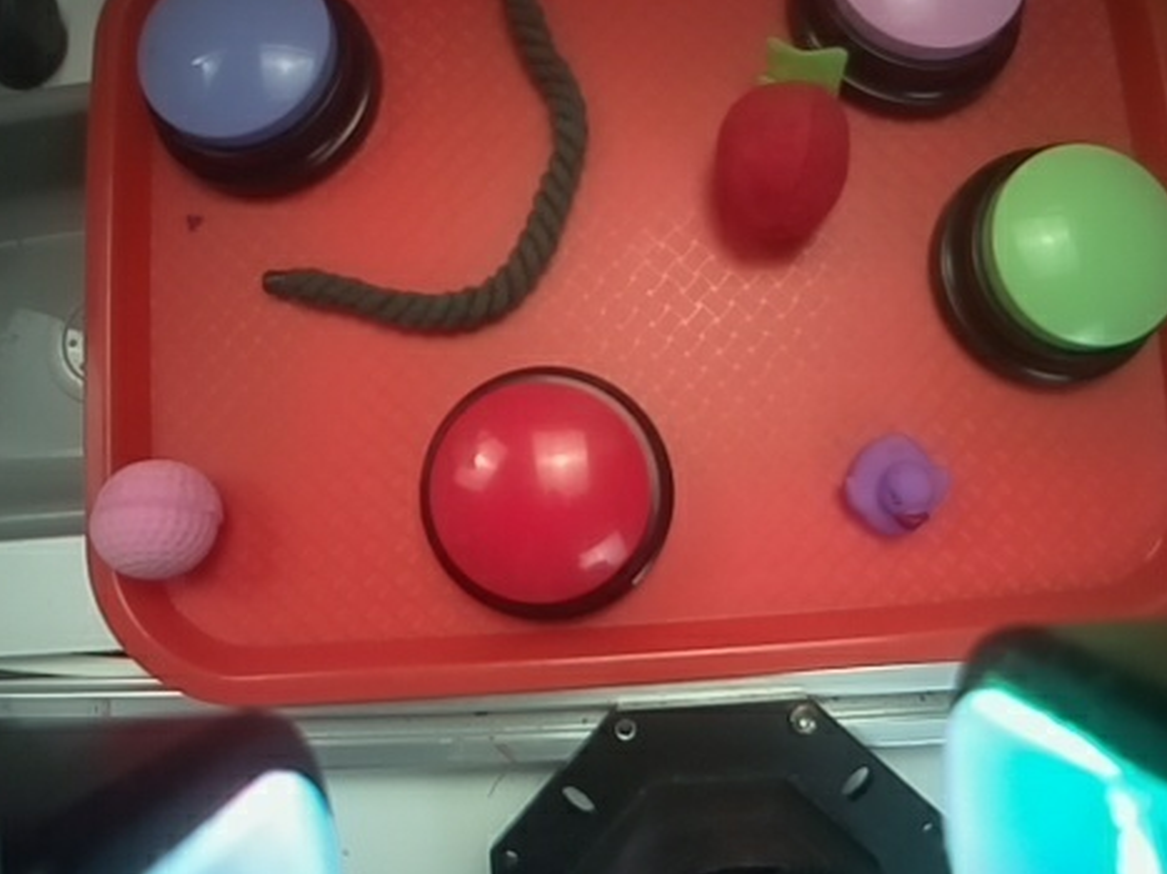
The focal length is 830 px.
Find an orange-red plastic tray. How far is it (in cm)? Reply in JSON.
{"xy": [710, 630], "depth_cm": 27.8}
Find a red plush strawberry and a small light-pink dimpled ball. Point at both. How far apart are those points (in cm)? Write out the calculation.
Red plush strawberry: at (783, 161), depth ≈ 26.0 cm
Small light-pink dimpled ball: at (156, 518), depth ≈ 25.5 cm
Offset across the image ≈ 22.9 cm
Depth offset = 26.0 - 25.5 = 0.5 cm
Distance = √(offset across the image² + depth offset²) = √(22.9² + 0.5²) = 22.9 cm
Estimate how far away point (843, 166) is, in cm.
26.9
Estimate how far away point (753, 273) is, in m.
0.293
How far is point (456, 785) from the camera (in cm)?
28.1
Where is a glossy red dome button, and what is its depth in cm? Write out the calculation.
Position in the image: (546, 488)
Edges: (546, 368), (546, 618)
Apparent size = 618 - 368 = 250 px
True size ≈ 8.0 cm
Depth = focal length × true size / apparent size = 830 × 8.0 / 250 = 26.6 cm
